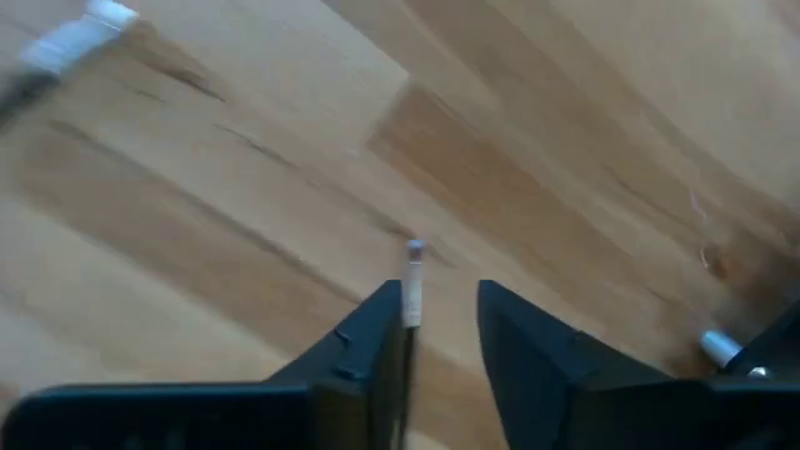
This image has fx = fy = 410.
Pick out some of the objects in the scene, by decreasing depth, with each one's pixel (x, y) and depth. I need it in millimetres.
white plastic connector: [411, 286]; 178 mm
white plastic connector: [103, 21]; 142 mm

